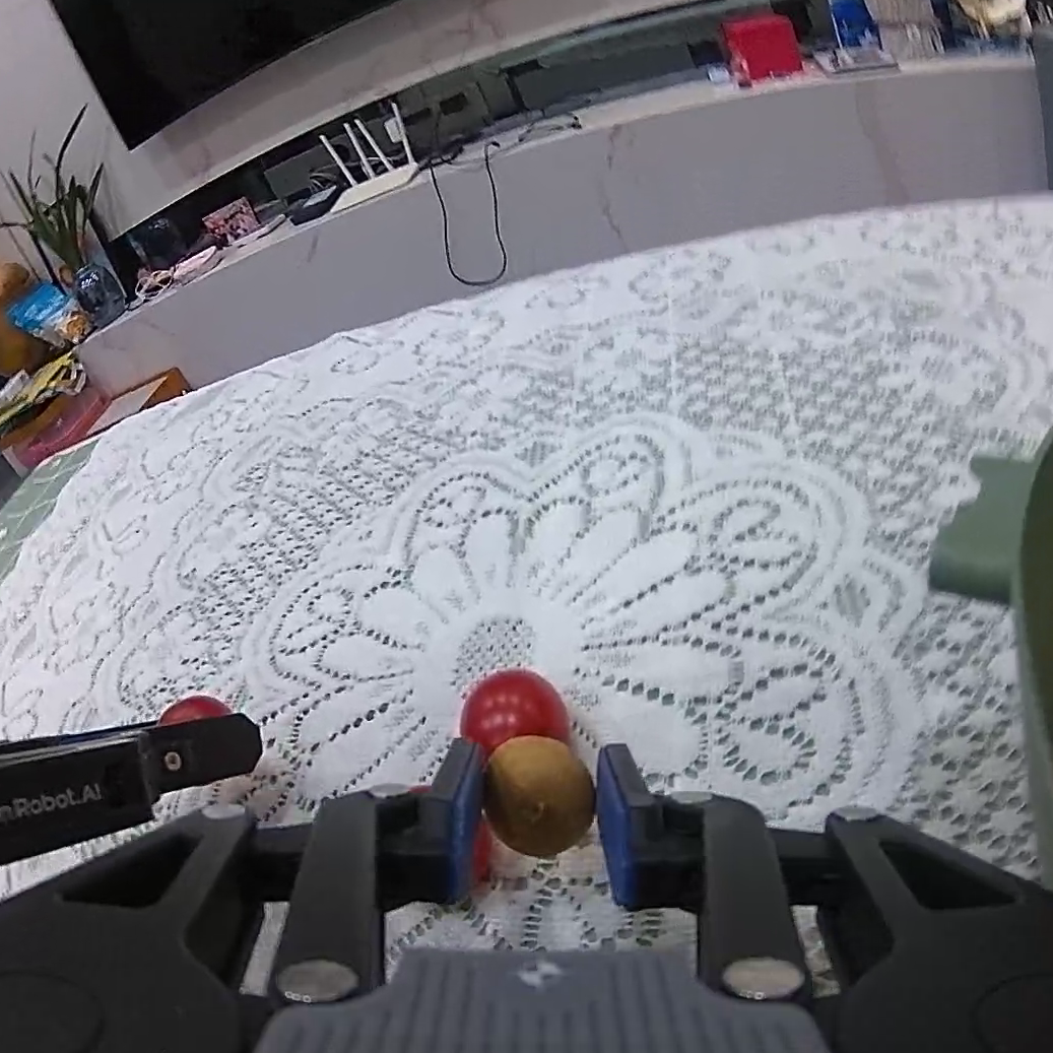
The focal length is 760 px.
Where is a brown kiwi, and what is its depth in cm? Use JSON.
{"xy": [539, 788], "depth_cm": 13.5}
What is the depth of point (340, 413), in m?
0.428
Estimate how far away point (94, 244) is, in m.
1.745
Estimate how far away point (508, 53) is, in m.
1.377
